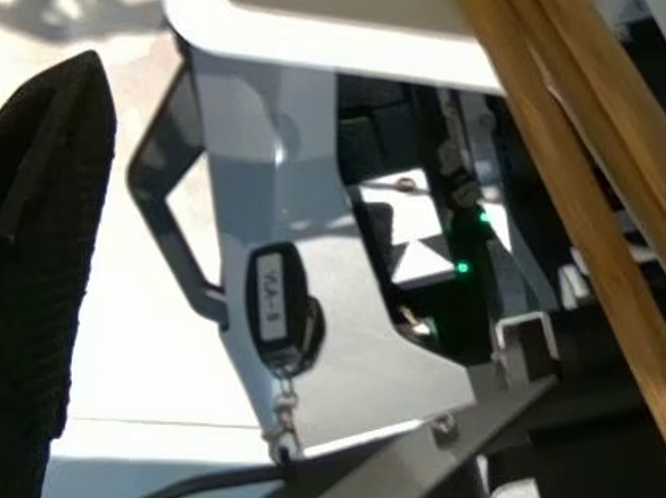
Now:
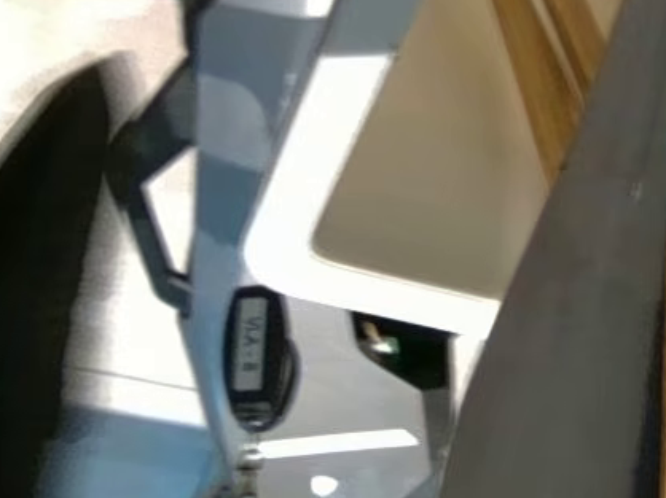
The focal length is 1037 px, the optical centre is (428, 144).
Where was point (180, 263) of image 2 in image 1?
[213, 274]
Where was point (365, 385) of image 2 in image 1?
[410, 371]
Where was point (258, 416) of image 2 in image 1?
[288, 361]
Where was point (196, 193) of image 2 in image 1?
[214, 195]
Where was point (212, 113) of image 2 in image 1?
[217, 115]
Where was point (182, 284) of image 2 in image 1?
[218, 295]
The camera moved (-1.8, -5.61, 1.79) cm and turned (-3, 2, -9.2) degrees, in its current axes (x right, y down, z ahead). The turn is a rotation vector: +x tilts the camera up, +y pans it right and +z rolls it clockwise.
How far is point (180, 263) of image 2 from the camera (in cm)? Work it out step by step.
Same point in image 1: (213, 274)
Lens distortion: small
Corrected for the turn = (213, 274) rotated by (3, -2, 9.2) degrees = (162, 181)
Shift in y = 181 - 263 = -82 px
Pixels from centre = 181 - 144 = 37 px
Depth = (focal length × move down - pixels from centre × move ahead) / shift = (1037 × (-5.61) - 37 × 1.79) / (-82) = (-5817.57 - 66.23) / (-82) = -5883.8 / (-82) = 71.8 cm
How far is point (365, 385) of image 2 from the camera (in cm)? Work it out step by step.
Same point in image 1: (410, 371)
Lens distortion: small
Corrected for the turn = (410, 371) rotated by (3, -2, 9.2) degrees = (343, 307)
Shift in y = 307 - 385 = -78 px
Pixels from centre = 307 - 144 = 163 px
Depth = (focal length × move down - pixels from centre × move ahead) / shift = (1037 × (-5.61) - 163 × 1.79) / (-78) = (-5817.57 - 291.77) / (-78) = -6109.34 / (-78) = 78.3 cm
